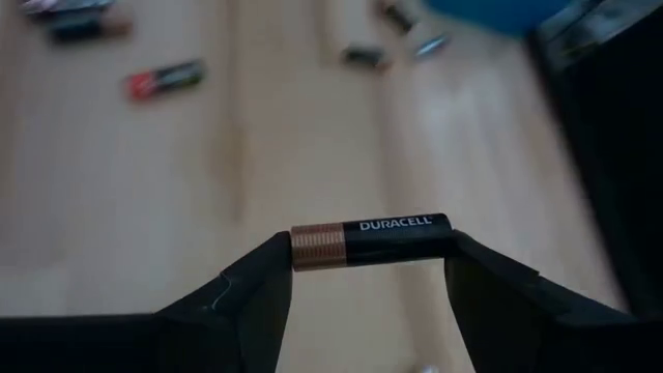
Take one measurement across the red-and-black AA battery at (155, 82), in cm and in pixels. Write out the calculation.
Actual span ~ 4.9 cm
Edge pixels: (129, 89), (204, 71)
Span in pixels = sqrt((204 - 129)**2 + (89 - 71)**2) = 77 px
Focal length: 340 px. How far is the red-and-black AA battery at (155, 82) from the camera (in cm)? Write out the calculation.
Depth = focal length * actual span / span in pixels = 340 * 4.9 / 77 = 21.6 cm
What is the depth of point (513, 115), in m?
0.387
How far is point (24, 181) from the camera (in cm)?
18.0
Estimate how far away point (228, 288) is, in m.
0.066
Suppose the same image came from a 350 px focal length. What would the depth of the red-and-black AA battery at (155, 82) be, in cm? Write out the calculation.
Depth = focal length * actual span / span in pixels = 350 * 4.9 / 77 = 22.3 cm
